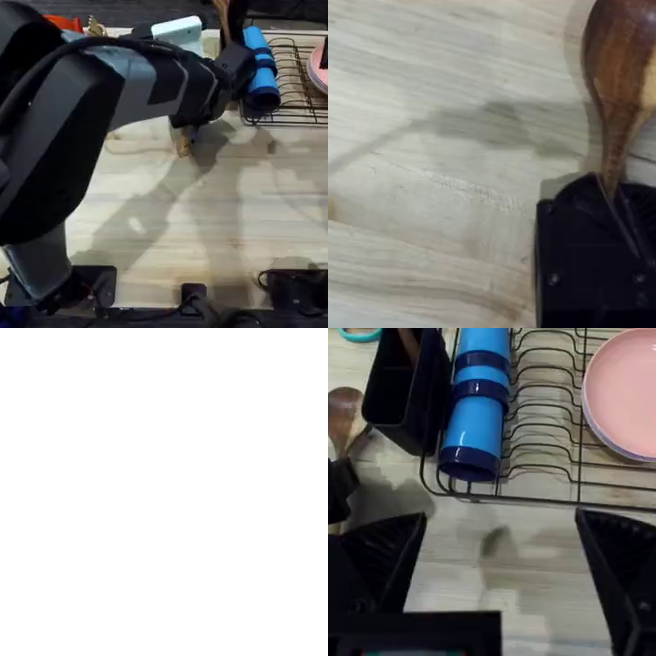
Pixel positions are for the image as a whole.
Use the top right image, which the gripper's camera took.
Operator: What depth would a depth sensor at the camera report for the bench near column 375, row 135? I need it in cm.
Robot: 22 centimetres.
Operator: For this image, determine the depth of the spot at pixel column 427, row 115. I need it in cm.
Robot: 22 centimetres.
Operator: What depth would a depth sensor at the camera report for the spot at pixel column 466, row 312? I need it in cm.
Robot: 22 centimetres.
Operator: From where this photo was taken, how far away is the spot at pixel column 387, row 65? I need it in cm.
Robot: 22 centimetres.
Operator: How far back from the lens is the spot at pixel column 450, row 176? I need it in cm.
Robot: 22 centimetres.
Operator: camera to the spot at pixel column 416, row 15 distance pls
I need it in cm.
Robot: 22 centimetres.
